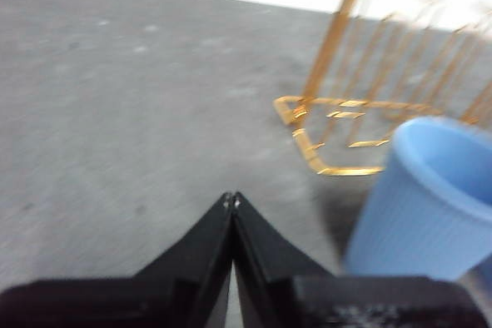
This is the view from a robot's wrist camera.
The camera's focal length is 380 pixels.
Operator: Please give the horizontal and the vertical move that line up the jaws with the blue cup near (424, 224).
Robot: Right by 4.0 in and down by 1.8 in
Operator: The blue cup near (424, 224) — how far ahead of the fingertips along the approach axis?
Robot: 2.1 in
